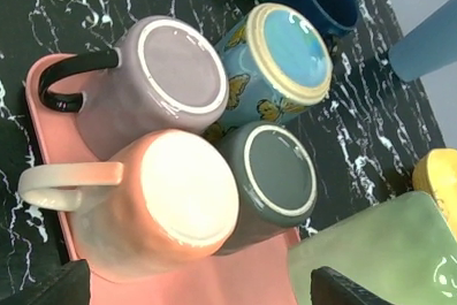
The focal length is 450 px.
For alignment with the peach mug at 152,210, what lateral step should the arm take, in cm? Number only. Use signs: + is right.
Answer:
-3
Please report the left/right offset of the pink mug at 162,79 from the gripper. In cm, please. Number only. Count right as positive.
Answer:
-3
If the end effector travels 10 cm straight along where it's pointed, does it stop short of the peach mug at 152,210?
Answer:
No
